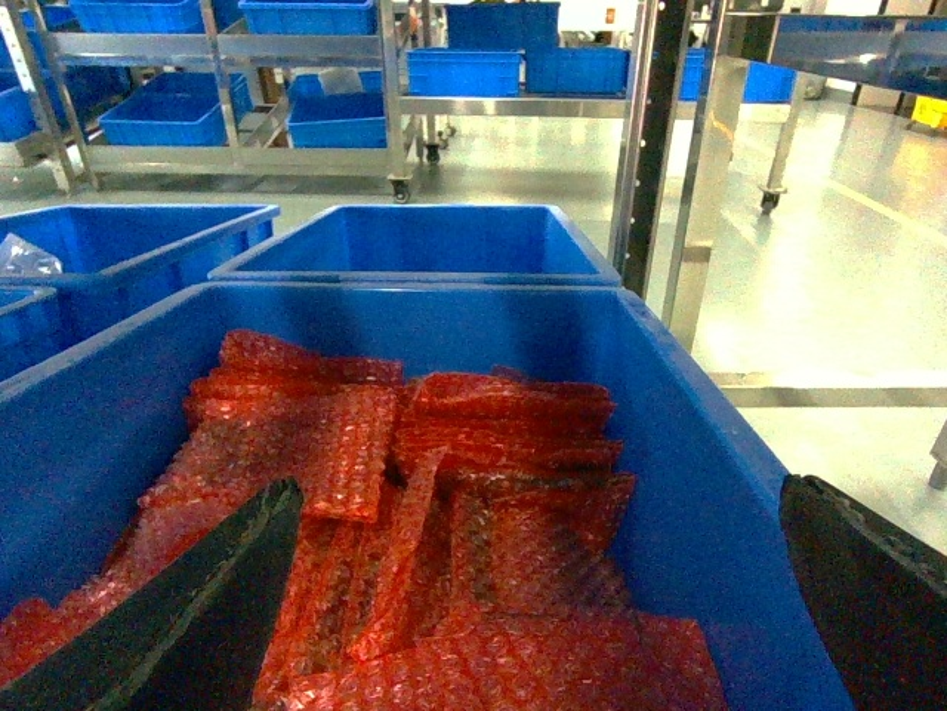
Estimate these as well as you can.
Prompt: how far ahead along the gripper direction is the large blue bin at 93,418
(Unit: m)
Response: 0.19 metres

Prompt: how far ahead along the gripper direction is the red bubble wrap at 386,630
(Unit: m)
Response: 0.08 metres

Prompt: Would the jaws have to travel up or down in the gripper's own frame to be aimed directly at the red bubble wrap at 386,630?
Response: Down

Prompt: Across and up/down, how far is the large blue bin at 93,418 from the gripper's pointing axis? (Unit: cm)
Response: Left by 23 centimetres, down by 12 centimetres

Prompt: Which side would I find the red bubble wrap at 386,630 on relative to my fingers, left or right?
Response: Left

